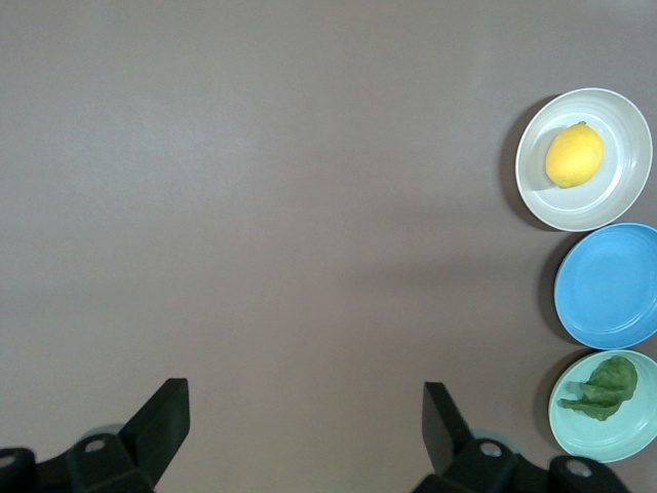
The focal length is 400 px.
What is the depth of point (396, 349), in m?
0.618
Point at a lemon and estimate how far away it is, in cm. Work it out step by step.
Position in the image: (576, 153)
Edges: (555, 137), (593, 175)
Apparent span = √((593 − 555)² + (175 − 137)²) = 54 px
True span ≈ 6.9 cm
Distance = focal length × true span / apparent span = 400 × 6.9 / 54 = 51.1 cm
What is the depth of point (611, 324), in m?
0.620
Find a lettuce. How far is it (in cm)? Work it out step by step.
Position in the image: (610, 385)
Edges: (581, 411), (633, 366)
Apparent span = √((633 − 581)² + (411 − 366)²) = 69 px
True span ≈ 10.7 cm
Distance = focal length × true span / apparent span = 400 × 10.7 / 69 = 62.0 cm
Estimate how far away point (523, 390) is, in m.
0.643
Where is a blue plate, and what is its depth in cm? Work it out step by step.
Position in the image: (606, 288)
Edges: (605, 226), (605, 348)
Apparent span = 348 − 226 = 122 px
True span ≈ 19.3 cm
Distance = focal length × true span / apparent span = 400 × 19.3 / 122 = 63.3 cm
